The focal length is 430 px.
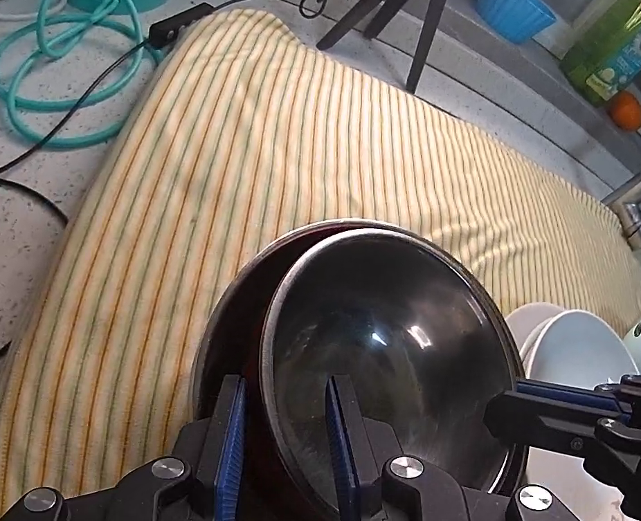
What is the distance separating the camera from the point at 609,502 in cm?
21.7

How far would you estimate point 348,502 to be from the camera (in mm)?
73

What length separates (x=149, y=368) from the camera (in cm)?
17.7

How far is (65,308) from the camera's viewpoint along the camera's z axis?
0.556 ft

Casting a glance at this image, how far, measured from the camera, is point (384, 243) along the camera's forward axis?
15.9 centimetres

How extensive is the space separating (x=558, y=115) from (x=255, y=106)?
48.6 centimetres

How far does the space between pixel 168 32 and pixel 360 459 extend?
1.123 ft

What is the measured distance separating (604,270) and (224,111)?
423mm

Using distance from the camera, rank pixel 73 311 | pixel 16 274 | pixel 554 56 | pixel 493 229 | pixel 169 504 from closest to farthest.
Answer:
pixel 169 504 → pixel 73 311 → pixel 16 274 → pixel 493 229 → pixel 554 56

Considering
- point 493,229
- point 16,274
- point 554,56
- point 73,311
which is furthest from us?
point 554,56

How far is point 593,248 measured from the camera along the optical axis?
41.3 cm

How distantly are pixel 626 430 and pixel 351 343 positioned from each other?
0.112 metres

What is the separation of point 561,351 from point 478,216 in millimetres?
124

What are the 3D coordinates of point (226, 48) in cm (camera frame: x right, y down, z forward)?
(-7.0, -16.5, 29.5)

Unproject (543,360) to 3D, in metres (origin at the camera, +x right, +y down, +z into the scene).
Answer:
(0.144, 0.062, 0.242)

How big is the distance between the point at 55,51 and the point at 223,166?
0.600ft

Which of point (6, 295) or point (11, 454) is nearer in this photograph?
point (11, 454)

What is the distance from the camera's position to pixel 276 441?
4.09 inches

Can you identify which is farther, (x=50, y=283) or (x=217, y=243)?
(x=217, y=243)

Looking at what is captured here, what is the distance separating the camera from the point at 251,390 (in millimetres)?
112

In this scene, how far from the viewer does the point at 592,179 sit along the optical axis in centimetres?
59.5

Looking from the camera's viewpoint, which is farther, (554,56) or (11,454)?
(554,56)

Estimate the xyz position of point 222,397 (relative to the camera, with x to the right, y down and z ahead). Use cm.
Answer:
(-2.5, 3.5, 10.4)
